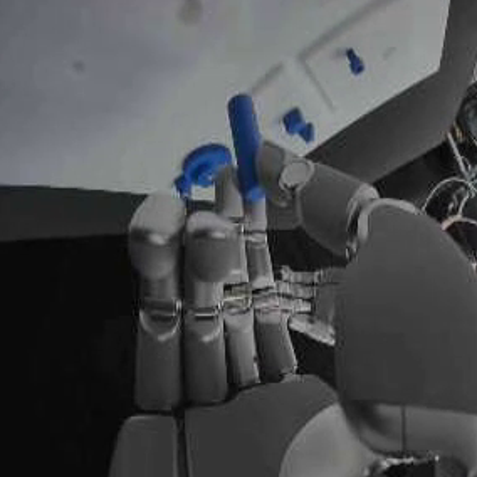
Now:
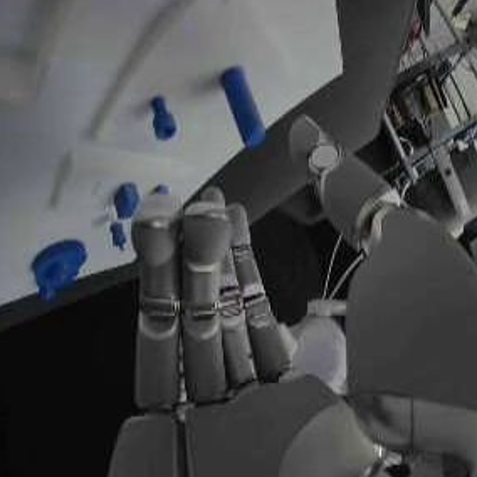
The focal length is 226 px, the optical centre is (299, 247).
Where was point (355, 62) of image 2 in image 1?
[450, 62]
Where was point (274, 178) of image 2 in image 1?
[365, 161]
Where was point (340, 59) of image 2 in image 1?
[439, 56]
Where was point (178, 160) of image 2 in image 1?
[328, 109]
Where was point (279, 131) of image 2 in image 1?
[387, 112]
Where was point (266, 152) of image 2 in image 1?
[372, 128]
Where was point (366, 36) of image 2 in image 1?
[458, 47]
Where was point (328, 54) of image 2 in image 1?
[434, 56]
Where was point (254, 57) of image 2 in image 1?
[400, 47]
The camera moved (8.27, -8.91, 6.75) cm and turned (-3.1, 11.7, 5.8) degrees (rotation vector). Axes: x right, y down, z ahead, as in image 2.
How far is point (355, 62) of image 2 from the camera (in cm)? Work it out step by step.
In image 1: (450, 62)
Lens distortion: too large to triangulate
Depth by eye ~ 21.4 cm
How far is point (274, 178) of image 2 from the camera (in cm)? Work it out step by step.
In image 1: (365, 161)
Lens distortion: too large to triangulate
Depth by eye ~ 44.9 cm
